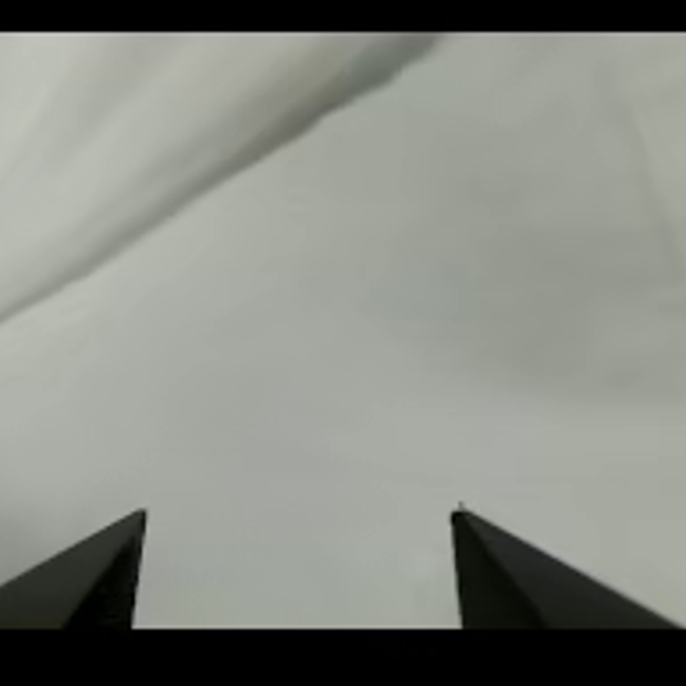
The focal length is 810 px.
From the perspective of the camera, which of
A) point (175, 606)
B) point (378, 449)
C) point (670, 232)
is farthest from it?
point (175, 606)

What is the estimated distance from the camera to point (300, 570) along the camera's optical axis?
308 millimetres

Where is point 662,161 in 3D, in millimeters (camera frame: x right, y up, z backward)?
(71, 40, -188)

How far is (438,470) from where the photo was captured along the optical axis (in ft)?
0.827

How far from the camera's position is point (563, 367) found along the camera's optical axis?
0.216 metres

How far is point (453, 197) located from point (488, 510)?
0.302 ft

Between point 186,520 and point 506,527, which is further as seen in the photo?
point 186,520

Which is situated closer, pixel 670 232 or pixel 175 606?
pixel 670 232

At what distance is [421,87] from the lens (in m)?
0.222

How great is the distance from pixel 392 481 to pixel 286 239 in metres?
0.087

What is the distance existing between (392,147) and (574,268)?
0.062 m

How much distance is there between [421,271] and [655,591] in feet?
0.346

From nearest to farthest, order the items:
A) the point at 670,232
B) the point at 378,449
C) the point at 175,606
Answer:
1. the point at 670,232
2. the point at 378,449
3. the point at 175,606

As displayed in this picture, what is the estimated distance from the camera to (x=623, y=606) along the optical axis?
0.142 meters

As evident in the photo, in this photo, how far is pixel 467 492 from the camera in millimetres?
247

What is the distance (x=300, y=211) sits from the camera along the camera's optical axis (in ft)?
0.859

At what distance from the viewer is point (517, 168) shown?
8.27 inches

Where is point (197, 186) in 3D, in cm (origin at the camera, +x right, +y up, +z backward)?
(-5.2, 5.6, -29.0)

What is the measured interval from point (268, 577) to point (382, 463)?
0.089 m

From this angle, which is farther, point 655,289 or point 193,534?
point 193,534

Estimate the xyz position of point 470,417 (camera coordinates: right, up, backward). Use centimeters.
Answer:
(3.7, -2.2, -23.9)

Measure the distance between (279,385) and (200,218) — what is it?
67 millimetres

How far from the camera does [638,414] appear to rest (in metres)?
0.205
